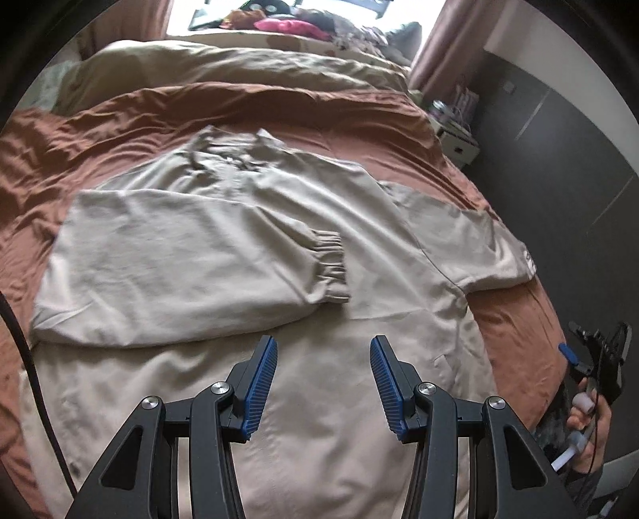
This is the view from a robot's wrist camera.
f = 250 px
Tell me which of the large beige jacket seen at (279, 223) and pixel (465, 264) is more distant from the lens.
Farther: pixel (465, 264)
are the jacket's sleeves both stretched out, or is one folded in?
one is folded in
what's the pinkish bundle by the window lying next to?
it's next to some dark items piled up beyond the head of the bed.
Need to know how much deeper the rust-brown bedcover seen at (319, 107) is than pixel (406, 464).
That's about 34 cm.
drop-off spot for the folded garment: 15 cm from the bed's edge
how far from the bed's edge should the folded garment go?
it should go 15 cm from the bed's edge.
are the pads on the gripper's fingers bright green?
no, the pads on the gripper's fingers are blue.
